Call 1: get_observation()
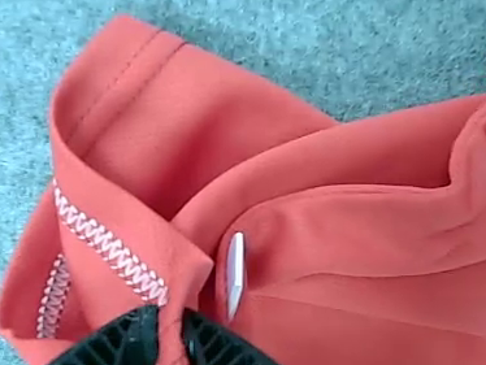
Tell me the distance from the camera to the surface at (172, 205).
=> It's 161mm away.
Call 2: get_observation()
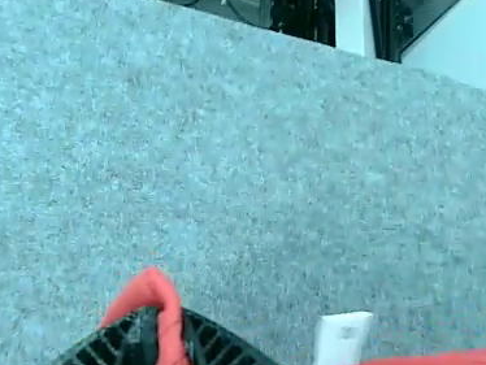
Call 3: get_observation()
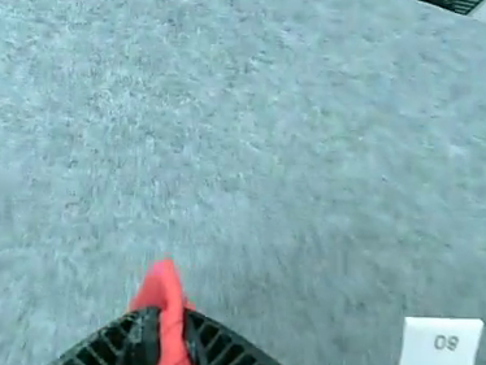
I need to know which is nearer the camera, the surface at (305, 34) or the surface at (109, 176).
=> The closer one is the surface at (109, 176).
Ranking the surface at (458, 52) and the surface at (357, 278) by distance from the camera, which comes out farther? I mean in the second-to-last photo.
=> Farther: the surface at (458, 52)
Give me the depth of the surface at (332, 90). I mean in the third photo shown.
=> 334mm, roughly.
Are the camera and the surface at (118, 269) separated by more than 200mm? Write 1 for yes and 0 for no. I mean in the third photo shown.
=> 1
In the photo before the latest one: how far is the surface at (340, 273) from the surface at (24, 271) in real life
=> My estimate is 195mm.
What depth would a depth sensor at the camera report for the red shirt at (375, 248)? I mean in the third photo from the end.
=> Close to 165mm.
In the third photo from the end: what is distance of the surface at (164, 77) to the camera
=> 150mm.
